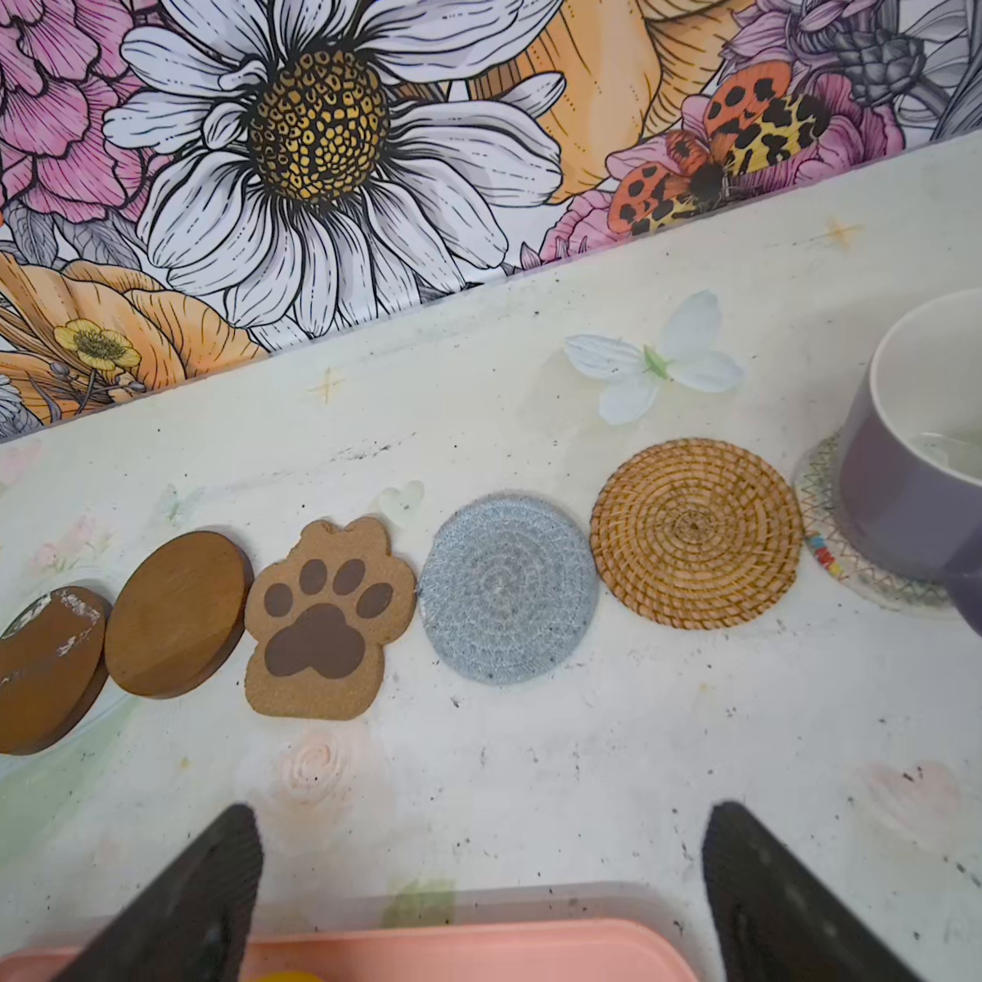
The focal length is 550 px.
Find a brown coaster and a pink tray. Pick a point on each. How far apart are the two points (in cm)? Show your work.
Brown coaster: pixel (695, 523), depth ≈ 29.9 cm
Pink tray: pixel (554, 949), depth ≈ 23.4 cm
Gap across the image ≈ 18.9 cm
Depth gap = 29.9 − 23.4 = 6.5 cm
Total distance = √(gap across the image² + depth gap²) = √(18.9² + 6.5²) = 20.0 cm
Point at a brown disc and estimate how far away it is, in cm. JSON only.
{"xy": [41, 680], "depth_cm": 38.0}
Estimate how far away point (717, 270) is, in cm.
37.8
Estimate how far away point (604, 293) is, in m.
0.400
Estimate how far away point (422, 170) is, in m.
0.391
